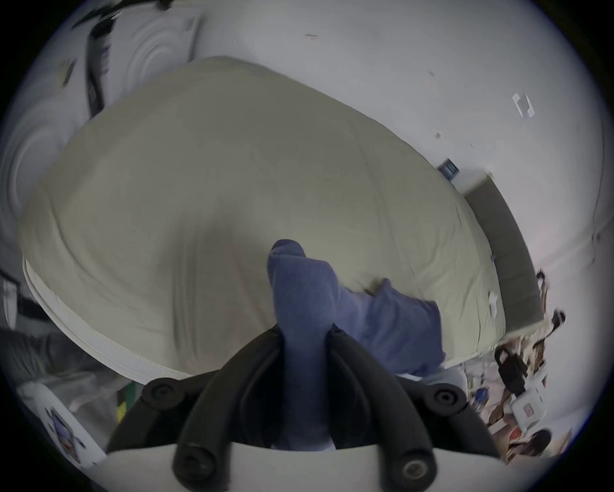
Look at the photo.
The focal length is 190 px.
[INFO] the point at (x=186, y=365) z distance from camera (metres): 0.16
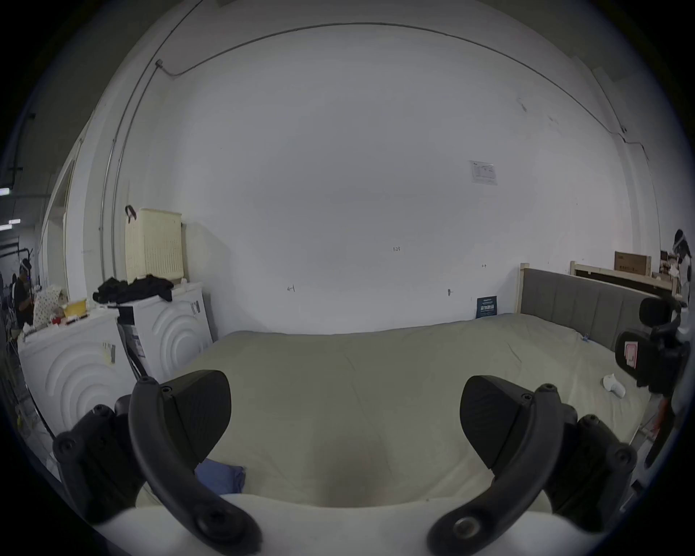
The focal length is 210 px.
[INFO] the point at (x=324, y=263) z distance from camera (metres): 1.18
